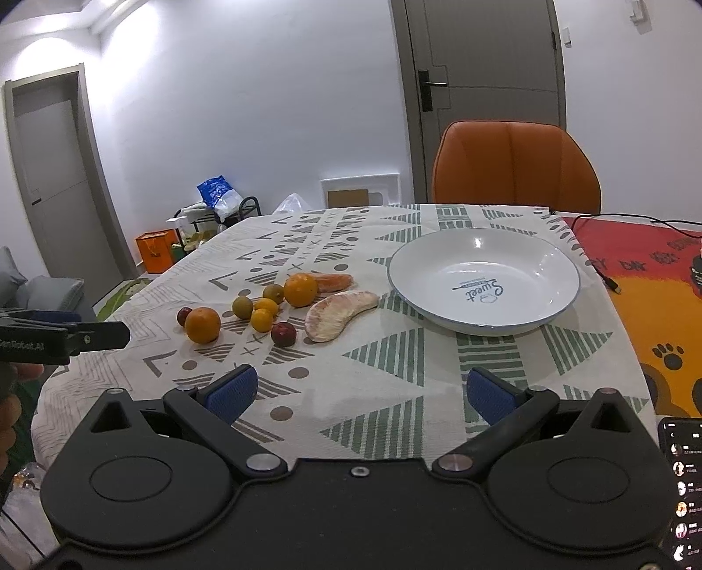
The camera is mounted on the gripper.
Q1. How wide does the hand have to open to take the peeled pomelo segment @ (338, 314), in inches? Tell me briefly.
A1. The width of the peeled pomelo segment @ (338, 314) is 1.5 inches.

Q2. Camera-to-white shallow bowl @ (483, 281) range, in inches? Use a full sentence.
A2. Seen from the camera, the white shallow bowl @ (483, 281) lies at a depth of 14.3 inches.

